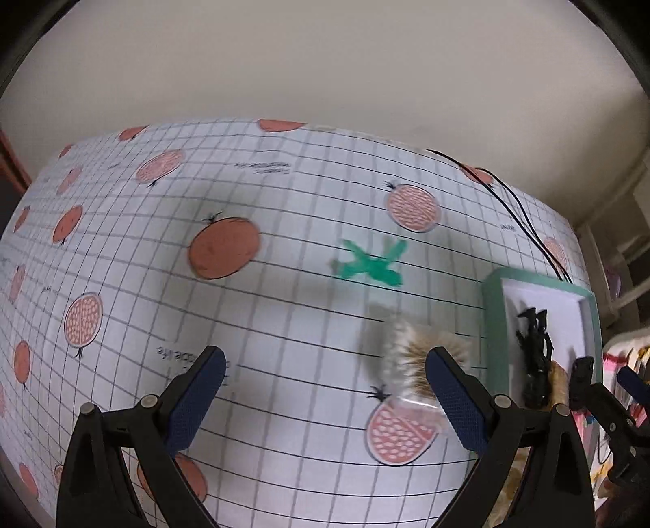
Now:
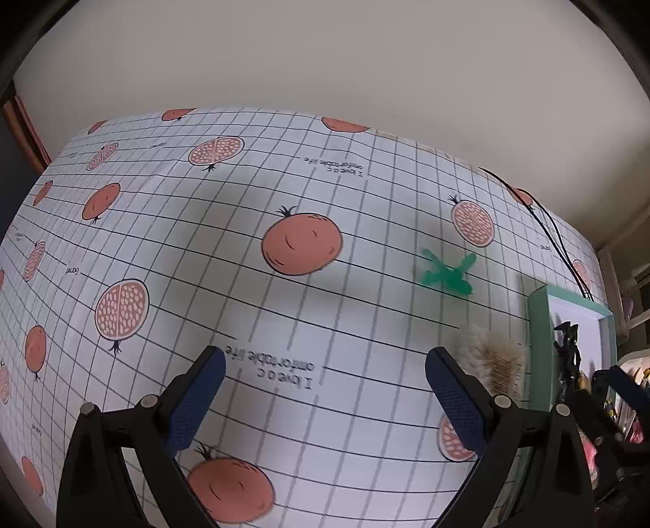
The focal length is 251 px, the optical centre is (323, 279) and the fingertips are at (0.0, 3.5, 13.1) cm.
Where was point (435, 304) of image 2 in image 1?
[357, 297]
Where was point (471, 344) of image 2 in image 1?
[395, 339]
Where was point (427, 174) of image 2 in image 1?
[362, 162]
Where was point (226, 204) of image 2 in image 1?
[163, 217]
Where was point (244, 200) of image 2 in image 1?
[177, 212]
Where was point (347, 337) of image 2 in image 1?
[260, 336]
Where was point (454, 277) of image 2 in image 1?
[379, 267]
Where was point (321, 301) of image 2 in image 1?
[237, 302]
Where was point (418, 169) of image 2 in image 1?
[352, 158]
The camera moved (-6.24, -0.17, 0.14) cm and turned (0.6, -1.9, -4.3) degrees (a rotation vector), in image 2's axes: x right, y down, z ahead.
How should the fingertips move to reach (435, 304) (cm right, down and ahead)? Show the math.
Match in image 1: (357, 297)
Lens distortion: too large to triangulate
Estimated depth ~ 19.9 cm
Right of the camera ~ 9.6 cm
Down from the camera ~ 2.1 cm
From the fingertips = (right, down, depth) - fingertips = (9.6, 2.1, 19.9) - (0.0, 3.5, 13.1) = (9.6, -1.4, 6.8) cm
Between the fingers? no
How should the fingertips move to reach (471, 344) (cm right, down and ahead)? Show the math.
Match in image 1: (395, 339)
Lens distortion: too large to triangulate
Estimated depth ~ 16.9 cm
Right of the camera ~ 11.7 cm
Down from the camera ~ 5.1 cm
From the fingertips = (right, down, depth) - fingertips = (11.7, 5.1, 16.9) - (0.0, 3.5, 13.1) = (11.7, 1.6, 3.8) cm
Between the fingers? no
